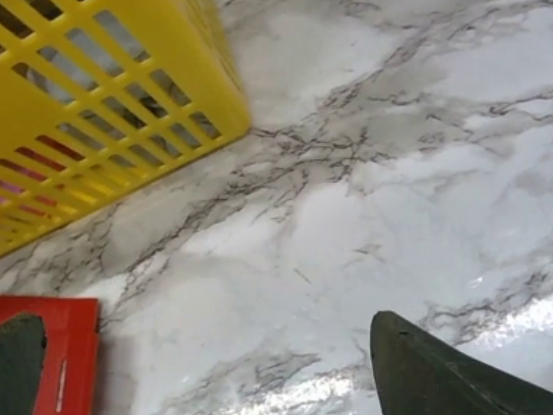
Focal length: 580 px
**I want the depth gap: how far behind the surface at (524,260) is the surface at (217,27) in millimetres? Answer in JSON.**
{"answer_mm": 86}

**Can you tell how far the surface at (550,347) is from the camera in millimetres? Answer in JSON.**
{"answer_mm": 282}

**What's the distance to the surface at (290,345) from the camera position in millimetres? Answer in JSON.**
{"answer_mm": 328}

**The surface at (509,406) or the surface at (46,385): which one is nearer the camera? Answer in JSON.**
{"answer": "surface at (509,406)"}

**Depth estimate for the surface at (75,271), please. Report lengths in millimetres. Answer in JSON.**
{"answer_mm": 402}

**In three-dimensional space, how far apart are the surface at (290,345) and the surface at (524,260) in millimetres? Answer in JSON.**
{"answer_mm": 131}

